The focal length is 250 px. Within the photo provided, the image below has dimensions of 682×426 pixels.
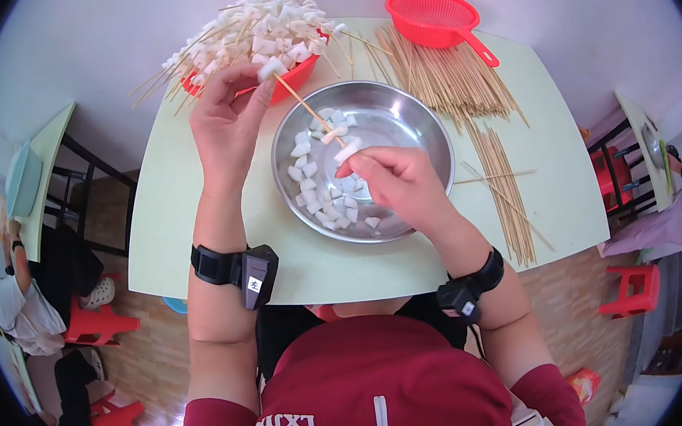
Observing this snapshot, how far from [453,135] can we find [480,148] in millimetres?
52

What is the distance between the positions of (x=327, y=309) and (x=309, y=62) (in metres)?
0.862

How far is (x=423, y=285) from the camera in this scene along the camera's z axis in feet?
1.061

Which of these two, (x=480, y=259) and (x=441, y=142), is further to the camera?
(x=441, y=142)

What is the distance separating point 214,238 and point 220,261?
2.5 centimetres

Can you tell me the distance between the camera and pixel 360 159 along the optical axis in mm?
225

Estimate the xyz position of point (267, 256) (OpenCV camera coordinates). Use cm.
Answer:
(-7.1, 4.3, 23.6)

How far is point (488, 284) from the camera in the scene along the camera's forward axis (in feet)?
0.804

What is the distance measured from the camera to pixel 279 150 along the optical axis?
326mm

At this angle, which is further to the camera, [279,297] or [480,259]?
[279,297]

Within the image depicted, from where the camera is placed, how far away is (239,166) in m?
0.216

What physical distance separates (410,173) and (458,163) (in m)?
0.194

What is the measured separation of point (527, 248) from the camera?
0.324 metres

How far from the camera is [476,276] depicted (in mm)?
248

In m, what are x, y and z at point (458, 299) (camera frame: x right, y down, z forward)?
(0.119, 0.090, 0.227)

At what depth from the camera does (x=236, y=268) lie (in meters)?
0.239

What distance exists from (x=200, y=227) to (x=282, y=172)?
5.43 inches

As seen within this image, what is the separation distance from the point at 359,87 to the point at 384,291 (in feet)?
0.979

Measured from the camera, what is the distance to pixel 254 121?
0.203 meters

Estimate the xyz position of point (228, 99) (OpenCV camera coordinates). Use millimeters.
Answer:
(-114, -113, 216)
